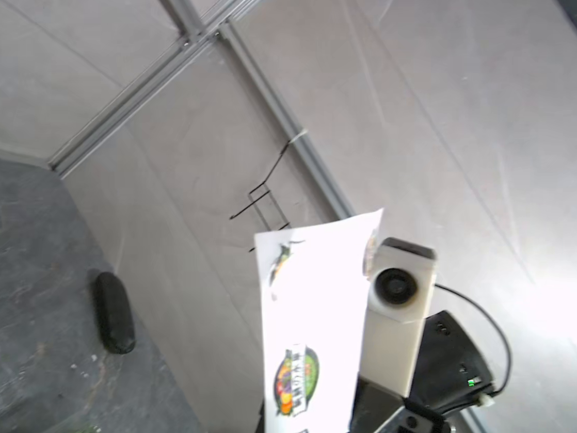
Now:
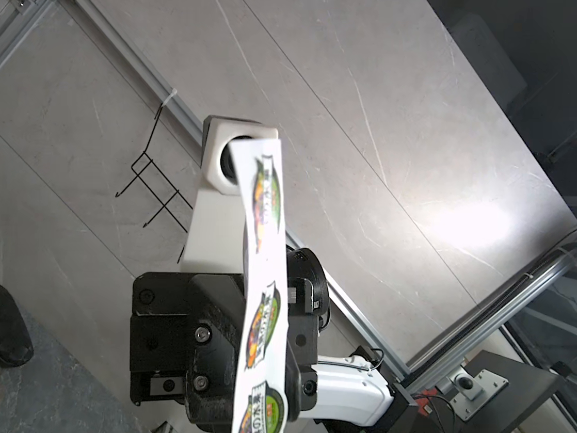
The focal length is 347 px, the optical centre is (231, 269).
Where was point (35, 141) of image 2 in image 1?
[170, 159]
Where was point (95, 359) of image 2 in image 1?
[178, 365]
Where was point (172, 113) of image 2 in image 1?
[297, 151]
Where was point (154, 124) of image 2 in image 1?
[277, 159]
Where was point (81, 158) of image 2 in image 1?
[206, 179]
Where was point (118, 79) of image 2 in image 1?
[253, 114]
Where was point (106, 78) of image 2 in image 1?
[243, 112]
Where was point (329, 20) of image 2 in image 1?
[477, 79]
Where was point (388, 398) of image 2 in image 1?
moved
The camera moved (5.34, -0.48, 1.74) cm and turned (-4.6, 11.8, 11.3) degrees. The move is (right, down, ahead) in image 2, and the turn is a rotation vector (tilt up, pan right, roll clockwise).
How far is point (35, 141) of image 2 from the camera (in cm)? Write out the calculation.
Same point in image 1: (170, 159)
Lens distortion: small, but non-square pixels can throw off triangulation
Depth by eye ≈ 69.5 cm
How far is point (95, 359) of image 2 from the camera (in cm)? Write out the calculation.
Same point in image 1: (178, 365)
Lens distortion: small, but non-square pixels can throw off triangulation
Depth by eye ≈ 77.3 cm
